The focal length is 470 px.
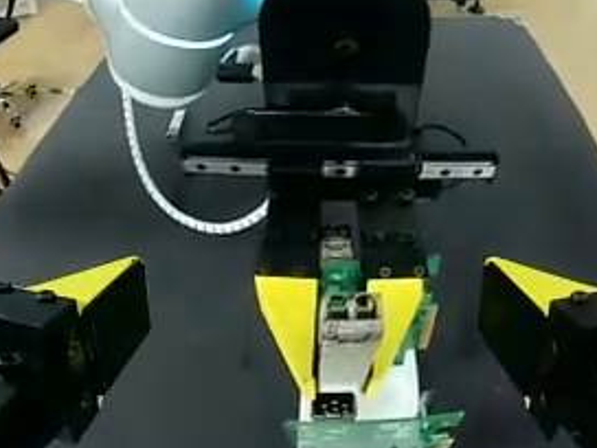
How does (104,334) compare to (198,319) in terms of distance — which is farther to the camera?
(198,319)

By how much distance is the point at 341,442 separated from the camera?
7.07 inches

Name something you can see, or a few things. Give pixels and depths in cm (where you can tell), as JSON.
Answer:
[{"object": "cards", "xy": [361, 444], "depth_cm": 18.3}, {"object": "module", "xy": [345, 343]}]

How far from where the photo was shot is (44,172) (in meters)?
0.507

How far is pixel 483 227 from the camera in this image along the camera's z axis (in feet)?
1.267

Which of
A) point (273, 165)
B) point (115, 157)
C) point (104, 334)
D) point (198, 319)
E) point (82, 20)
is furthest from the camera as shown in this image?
point (82, 20)

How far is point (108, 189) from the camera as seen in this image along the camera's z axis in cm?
47.5

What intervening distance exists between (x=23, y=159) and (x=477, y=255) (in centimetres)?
198.5

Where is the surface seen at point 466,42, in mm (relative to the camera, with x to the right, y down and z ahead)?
(239, -250, 590)

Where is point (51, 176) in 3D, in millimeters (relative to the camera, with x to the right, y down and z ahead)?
(-296, -40, 502)

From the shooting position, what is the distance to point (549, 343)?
7.6cm

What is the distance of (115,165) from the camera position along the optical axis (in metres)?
0.501

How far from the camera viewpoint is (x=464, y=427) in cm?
27.9

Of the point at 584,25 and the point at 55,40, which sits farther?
the point at 55,40

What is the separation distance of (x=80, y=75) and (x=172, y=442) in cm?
237.6

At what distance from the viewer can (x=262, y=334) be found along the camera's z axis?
0.350 meters

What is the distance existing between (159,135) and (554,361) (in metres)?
0.519

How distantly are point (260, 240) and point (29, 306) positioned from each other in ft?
1.115
